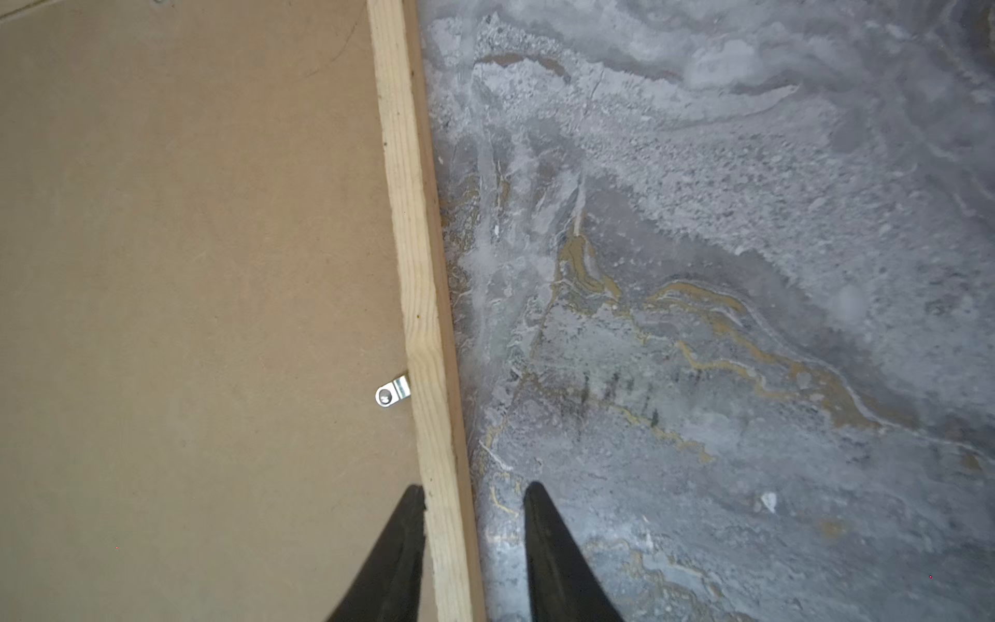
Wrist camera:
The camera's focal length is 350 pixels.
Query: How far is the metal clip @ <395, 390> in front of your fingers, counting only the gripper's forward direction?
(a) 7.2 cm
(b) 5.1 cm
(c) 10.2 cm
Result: b
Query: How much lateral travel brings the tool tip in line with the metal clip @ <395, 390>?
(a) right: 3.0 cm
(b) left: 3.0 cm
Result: b
